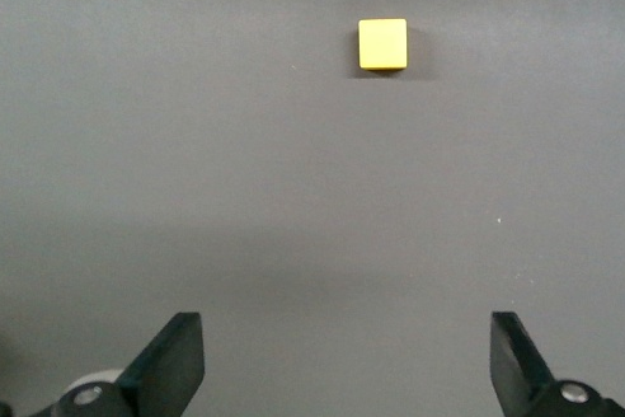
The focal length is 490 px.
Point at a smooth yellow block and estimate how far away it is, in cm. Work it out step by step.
Pixel: (384, 36)
Endpoints: (383, 19), (383, 69)
Size in the image = 69 - 19 = 50 px
Physical size ~ 5.1 cm
Distance from the camera = focal length * physical size / size in the image = 490 * 5.1 / 50 = 50.0 cm
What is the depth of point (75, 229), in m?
0.620
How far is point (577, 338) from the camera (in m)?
0.596
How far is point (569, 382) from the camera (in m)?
0.109
